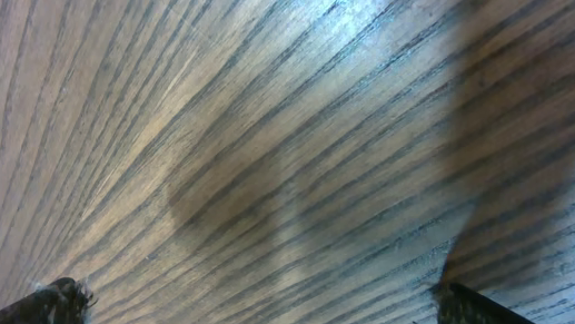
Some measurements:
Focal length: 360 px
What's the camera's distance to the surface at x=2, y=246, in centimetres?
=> 17.8 cm
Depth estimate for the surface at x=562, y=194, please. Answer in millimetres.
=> 83 mm
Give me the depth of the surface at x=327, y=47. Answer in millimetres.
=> 87 mm
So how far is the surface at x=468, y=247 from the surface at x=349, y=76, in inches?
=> 2.1 in
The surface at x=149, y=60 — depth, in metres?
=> 0.105 m
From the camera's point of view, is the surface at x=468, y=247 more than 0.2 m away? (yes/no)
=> no
